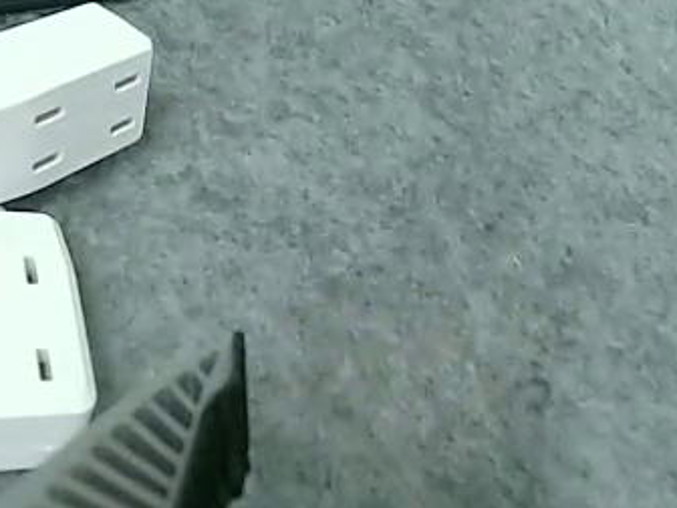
Which is the far one, pixel (371, 85) or pixel (498, 478)?
pixel (371, 85)
Which is the far one, pixel (373, 37) or pixel (131, 238)?
pixel (373, 37)
Length of the straight line joining pixel (424, 472) and pixel (373, 37) in m?
0.136
